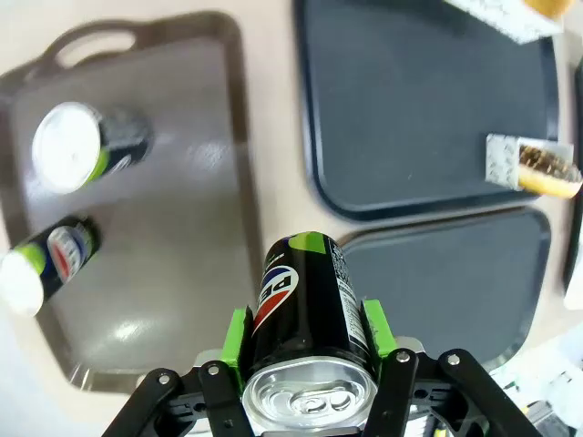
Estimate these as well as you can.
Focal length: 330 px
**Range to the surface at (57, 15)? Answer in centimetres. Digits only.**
22.9

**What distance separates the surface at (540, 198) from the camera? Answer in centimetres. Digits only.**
35.4

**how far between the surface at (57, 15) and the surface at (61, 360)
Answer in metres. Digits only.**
0.410

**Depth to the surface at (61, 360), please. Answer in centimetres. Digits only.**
32.8

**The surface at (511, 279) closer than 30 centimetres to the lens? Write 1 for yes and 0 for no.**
0

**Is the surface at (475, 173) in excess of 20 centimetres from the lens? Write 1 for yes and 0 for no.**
1

